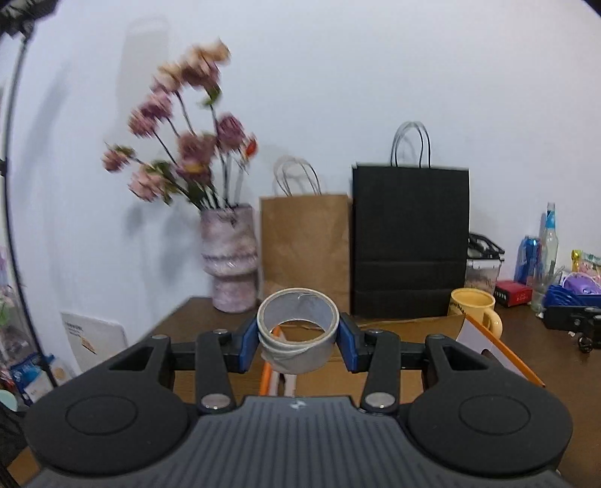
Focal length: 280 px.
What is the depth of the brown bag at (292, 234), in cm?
66.0
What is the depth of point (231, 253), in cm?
59.8
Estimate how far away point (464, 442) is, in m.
0.040
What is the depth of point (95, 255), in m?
0.798
